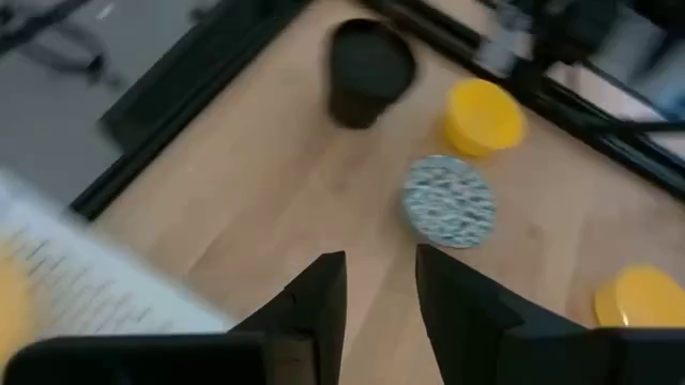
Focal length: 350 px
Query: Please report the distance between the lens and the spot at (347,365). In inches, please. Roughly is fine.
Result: 14 in
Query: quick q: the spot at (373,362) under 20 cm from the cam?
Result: nope
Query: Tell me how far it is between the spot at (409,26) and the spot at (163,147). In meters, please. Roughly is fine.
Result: 0.44 m
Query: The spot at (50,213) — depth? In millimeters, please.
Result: 229 mm
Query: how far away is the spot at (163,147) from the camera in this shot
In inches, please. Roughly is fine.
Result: 16 in
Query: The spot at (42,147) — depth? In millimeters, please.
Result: 1166 mm
